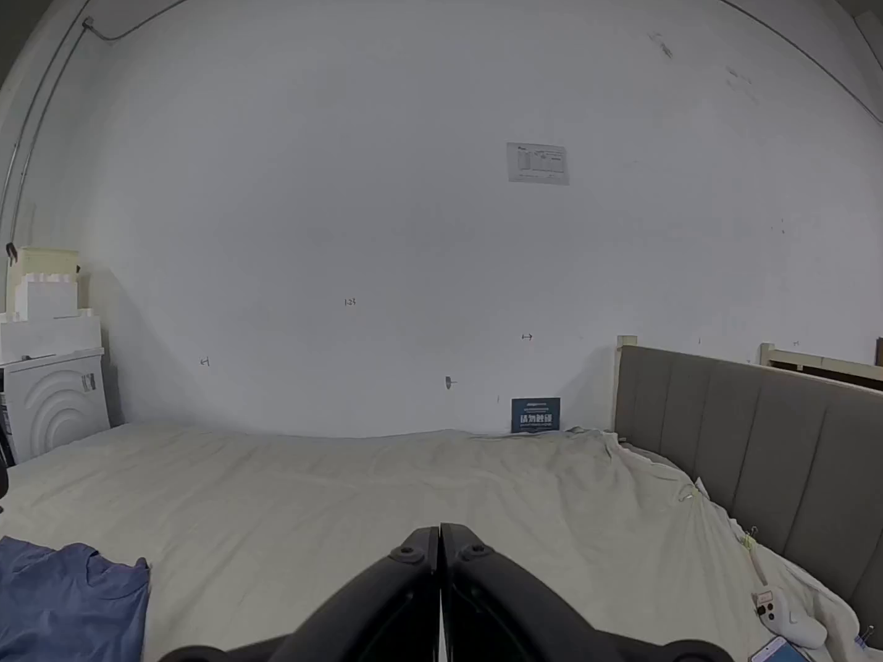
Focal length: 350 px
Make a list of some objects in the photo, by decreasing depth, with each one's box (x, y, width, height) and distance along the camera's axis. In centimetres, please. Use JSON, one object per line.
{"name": "dark blue sign", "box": [511, 398, 49, 35], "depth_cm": 121.6}
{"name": "white paper notice", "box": [506, 143, 63, 42], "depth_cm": 108.7}

